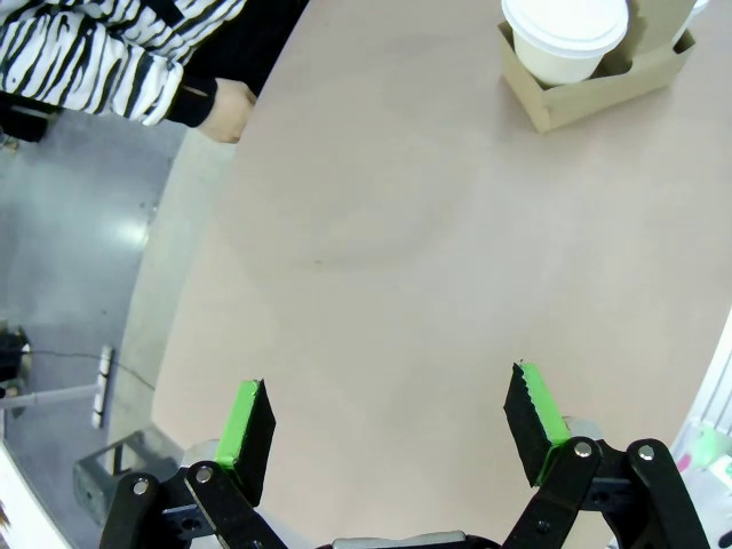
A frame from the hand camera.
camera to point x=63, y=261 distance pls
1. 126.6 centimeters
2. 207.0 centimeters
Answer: 2.
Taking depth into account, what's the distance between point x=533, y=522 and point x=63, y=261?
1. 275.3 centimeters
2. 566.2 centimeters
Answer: 1.
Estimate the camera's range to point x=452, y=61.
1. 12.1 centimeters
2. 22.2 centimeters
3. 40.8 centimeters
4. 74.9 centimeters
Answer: 3.
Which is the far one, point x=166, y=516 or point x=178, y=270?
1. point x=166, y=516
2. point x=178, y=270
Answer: 2.
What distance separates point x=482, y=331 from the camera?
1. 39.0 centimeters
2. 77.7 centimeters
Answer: 1.
